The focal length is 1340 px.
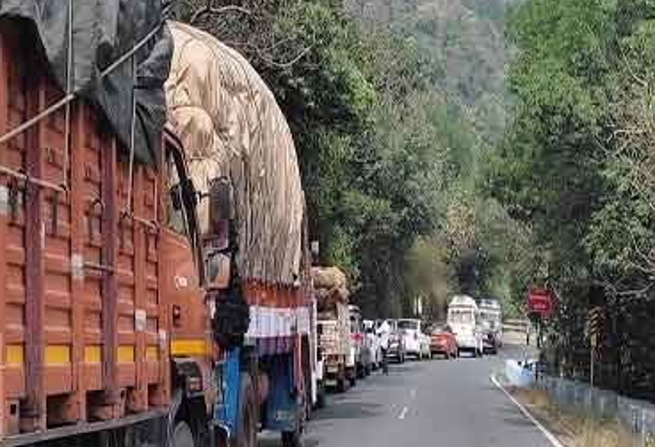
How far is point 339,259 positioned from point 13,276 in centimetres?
3277

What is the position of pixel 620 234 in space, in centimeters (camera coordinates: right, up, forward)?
(493, -18, 2278)

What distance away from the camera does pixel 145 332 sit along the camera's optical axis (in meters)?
7.40

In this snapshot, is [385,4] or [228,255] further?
[385,4]

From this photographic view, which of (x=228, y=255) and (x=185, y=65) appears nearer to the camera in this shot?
(x=228, y=255)

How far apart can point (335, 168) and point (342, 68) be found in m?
5.95

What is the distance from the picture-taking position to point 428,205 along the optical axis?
56264 millimetres

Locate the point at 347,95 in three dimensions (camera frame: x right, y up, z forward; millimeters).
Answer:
(375, 2367, 24996)

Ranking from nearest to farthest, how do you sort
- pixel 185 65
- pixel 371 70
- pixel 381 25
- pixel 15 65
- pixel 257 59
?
1. pixel 15 65
2. pixel 185 65
3. pixel 257 59
4. pixel 371 70
5. pixel 381 25

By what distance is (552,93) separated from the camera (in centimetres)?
2407

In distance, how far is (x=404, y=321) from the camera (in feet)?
213

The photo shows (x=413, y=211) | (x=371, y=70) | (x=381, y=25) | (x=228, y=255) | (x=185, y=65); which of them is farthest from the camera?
(x=413, y=211)

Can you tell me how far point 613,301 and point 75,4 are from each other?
77.3ft

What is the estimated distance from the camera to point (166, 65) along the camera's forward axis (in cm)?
773

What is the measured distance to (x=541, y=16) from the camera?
28.0 m

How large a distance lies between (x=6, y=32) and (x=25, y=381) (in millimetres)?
1392

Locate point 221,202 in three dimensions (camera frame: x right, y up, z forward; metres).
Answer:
(-0.66, 0.13, 8.32)

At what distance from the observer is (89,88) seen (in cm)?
616

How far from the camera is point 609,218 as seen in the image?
23.2m

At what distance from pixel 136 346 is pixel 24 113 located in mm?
1993

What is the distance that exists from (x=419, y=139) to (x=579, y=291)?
21.5 m

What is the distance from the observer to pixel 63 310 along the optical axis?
595 cm

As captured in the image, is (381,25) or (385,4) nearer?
(381,25)
